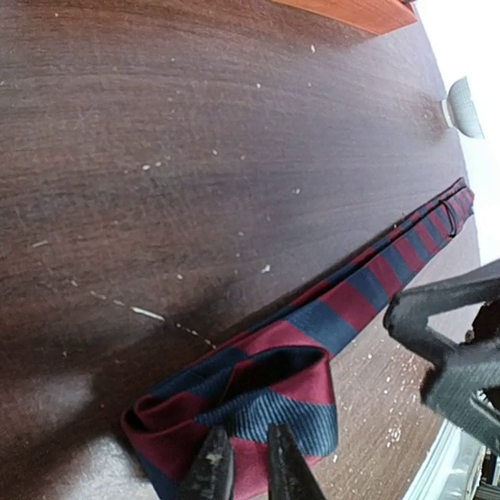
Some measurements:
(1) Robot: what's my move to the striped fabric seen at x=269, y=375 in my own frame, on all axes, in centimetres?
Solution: right: 0.6 cm / up: 0.5 cm / forward: 2.3 cm
